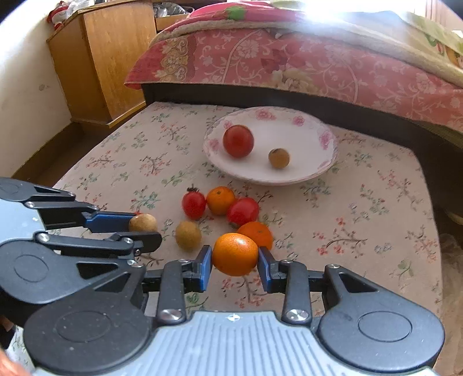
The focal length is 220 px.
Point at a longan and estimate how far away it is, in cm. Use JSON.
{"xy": [187, 234], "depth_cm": 19.7}
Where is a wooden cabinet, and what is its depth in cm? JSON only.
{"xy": [110, 55], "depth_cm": 57.7}
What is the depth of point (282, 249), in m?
0.203
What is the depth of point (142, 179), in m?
0.283
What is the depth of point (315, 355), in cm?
4.0
